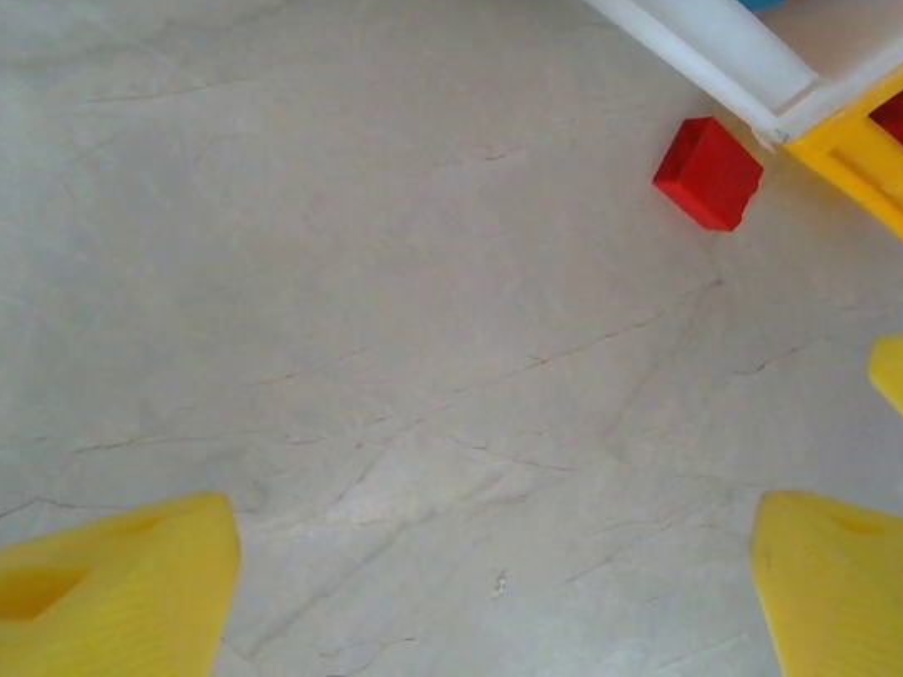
### Verify: width of the red lego at (707, 173) > 2 cm? Yes or no?
yes

### Tell me how far into the scene the yellow container at (848, 148) sits, measured from the camera. No need to be exact. Answer in a sentence.
The depth is 26 cm.

### depth from camera for the red lego at (707, 173)
No need to be exact. Answer in a sentence.
That's 26 cm.

